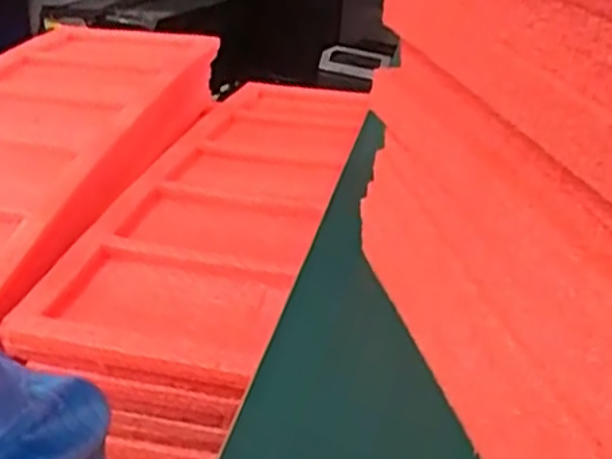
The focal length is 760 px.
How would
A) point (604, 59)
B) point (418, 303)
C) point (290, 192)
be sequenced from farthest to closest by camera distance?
1. point (290, 192)
2. point (418, 303)
3. point (604, 59)

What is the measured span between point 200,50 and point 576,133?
2.594 feet

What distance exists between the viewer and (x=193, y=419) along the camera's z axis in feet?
1.66

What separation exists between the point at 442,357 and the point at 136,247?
0.989 ft

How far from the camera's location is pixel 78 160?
2.245 ft

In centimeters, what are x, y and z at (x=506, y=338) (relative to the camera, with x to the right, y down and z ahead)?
(8.2, 4.4, 30.9)

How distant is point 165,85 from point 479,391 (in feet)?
2.11

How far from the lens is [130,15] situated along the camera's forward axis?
2.43m

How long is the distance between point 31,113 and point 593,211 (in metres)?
0.64

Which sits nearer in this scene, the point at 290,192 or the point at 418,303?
the point at 418,303

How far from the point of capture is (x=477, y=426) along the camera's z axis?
35.0cm

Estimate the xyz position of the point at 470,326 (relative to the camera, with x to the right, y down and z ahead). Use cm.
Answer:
(7.5, 4.4, 34.5)

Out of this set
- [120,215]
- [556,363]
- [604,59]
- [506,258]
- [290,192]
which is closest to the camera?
[604,59]

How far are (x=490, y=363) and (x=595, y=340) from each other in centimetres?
7.7

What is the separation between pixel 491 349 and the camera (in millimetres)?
324

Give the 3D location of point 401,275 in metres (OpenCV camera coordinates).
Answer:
(0.057, 0.027, 0.451)

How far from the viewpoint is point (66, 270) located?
58.2 centimetres

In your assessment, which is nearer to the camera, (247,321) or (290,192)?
(247,321)

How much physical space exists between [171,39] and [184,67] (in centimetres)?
8.1

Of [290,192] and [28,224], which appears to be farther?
[290,192]

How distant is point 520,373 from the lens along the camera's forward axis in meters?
0.30

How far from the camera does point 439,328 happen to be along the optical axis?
38.7 centimetres

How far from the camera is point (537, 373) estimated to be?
0.939 feet
